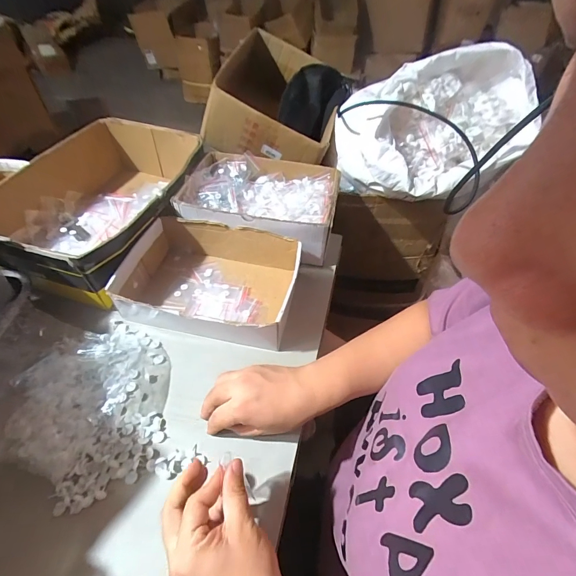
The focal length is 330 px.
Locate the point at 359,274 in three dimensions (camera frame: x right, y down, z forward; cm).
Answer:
(17.0, -3.1, 78.7)

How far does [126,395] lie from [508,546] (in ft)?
1.301

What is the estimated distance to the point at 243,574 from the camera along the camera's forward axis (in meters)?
0.247

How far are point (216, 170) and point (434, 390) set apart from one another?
51.8 cm

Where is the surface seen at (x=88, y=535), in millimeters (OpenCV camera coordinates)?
(-195, 243, 326)

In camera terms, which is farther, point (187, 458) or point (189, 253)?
point (189, 253)

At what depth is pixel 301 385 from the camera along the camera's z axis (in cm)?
35.4

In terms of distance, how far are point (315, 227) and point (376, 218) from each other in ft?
0.698

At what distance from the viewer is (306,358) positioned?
0.463 m

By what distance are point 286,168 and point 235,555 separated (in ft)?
1.810

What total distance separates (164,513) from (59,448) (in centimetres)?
15.5

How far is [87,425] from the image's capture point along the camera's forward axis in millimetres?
380

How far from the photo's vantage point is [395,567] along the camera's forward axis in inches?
8.09

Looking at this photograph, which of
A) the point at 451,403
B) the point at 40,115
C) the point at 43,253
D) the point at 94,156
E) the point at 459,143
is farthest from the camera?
the point at 40,115

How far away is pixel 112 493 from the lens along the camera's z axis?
34.7 cm

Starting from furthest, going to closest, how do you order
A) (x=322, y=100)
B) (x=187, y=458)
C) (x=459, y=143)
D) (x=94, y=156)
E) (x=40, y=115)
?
(x=40, y=115)
(x=322, y=100)
(x=94, y=156)
(x=459, y=143)
(x=187, y=458)

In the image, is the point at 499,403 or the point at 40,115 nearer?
the point at 499,403

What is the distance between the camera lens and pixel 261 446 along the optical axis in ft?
1.259

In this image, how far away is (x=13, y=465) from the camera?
13.80 inches

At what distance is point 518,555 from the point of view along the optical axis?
16.4 centimetres

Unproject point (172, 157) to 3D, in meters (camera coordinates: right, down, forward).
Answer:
(-0.229, -0.259, 0.661)

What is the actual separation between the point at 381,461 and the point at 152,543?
240 millimetres

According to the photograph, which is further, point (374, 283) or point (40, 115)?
point (40, 115)
